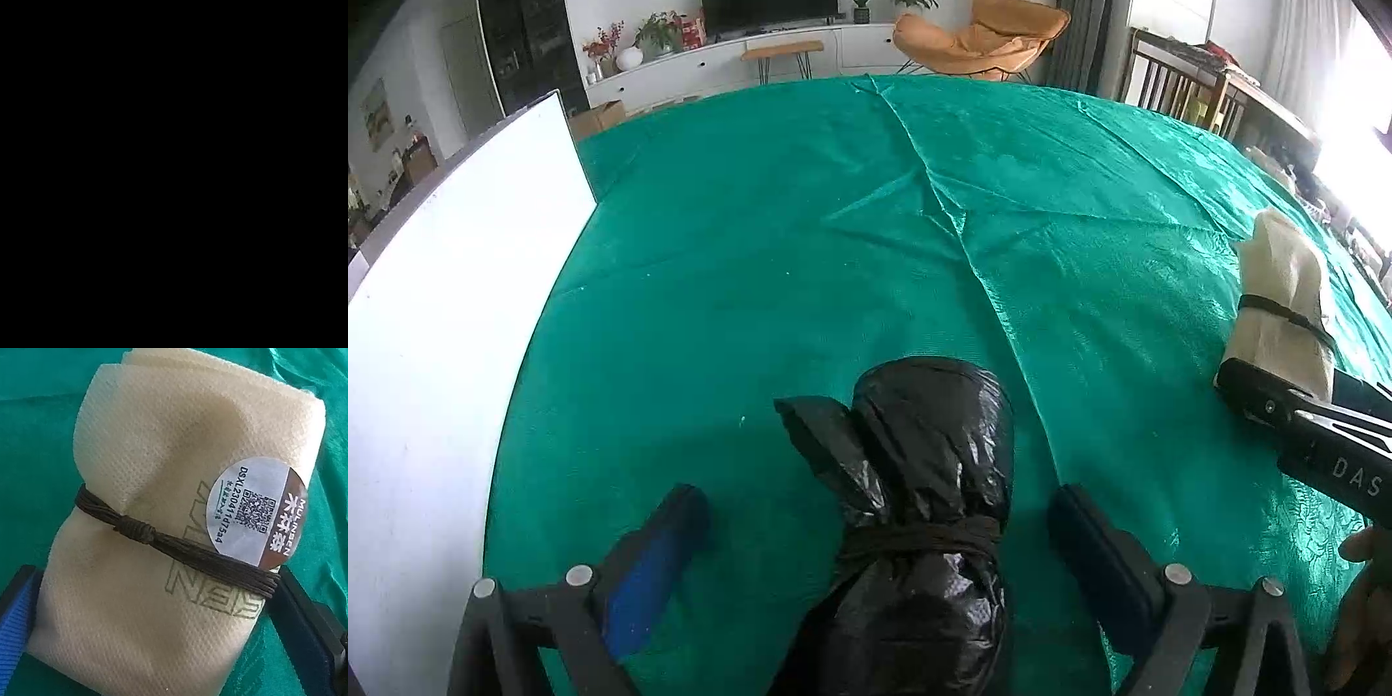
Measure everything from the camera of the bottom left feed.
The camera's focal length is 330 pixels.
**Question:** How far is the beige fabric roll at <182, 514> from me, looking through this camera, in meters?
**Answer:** 0.091m

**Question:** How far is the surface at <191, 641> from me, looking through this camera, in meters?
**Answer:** 0.088m

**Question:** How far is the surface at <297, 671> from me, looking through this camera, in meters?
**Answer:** 0.084m

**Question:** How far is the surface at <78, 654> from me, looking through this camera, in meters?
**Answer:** 0.093m

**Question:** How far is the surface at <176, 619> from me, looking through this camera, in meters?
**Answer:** 0.089m

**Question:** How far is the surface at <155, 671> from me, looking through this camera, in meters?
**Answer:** 0.088m

